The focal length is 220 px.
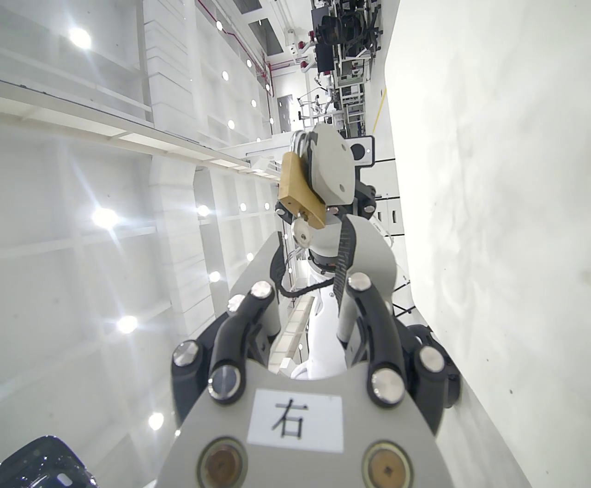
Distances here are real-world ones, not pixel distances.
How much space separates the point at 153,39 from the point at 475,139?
5.056 metres

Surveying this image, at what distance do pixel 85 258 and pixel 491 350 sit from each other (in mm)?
3595

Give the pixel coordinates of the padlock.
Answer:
(296,185)

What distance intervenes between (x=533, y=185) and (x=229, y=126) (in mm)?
5694

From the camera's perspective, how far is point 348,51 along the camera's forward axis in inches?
161.00

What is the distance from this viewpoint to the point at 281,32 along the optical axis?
5488 mm

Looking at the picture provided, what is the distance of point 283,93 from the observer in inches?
247.88

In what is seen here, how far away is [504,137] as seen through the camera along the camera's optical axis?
0.556 feet

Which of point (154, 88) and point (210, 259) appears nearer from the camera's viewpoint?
point (154, 88)

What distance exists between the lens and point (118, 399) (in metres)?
2.533

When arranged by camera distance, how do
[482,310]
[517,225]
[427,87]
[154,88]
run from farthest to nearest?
[154,88]
[427,87]
[482,310]
[517,225]

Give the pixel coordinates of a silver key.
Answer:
(302, 232)

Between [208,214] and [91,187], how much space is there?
2.138 metres

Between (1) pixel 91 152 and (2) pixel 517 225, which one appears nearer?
(2) pixel 517 225

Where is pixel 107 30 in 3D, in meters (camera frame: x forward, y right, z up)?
(2.763, -2.805, 2.864)

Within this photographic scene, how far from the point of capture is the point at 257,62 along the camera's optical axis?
5979 millimetres

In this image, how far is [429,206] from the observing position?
0.363m

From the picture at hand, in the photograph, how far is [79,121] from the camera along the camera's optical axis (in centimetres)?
222.0

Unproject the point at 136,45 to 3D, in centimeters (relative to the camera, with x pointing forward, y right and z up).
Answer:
(319.3, -263.9, 294.2)
